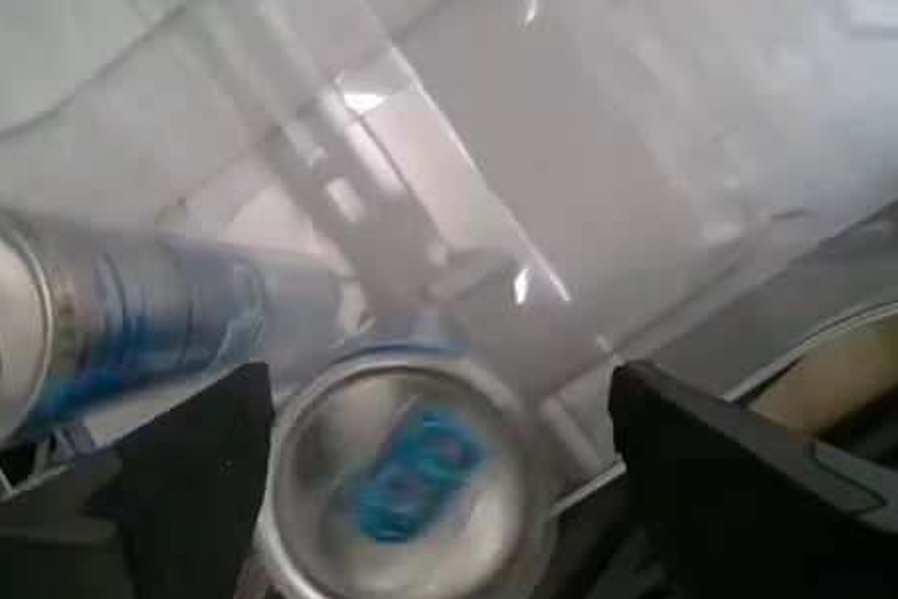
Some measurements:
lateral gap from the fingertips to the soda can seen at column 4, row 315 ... 8.2 centimeters to the left.
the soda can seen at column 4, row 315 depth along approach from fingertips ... 1.4 centimeters.
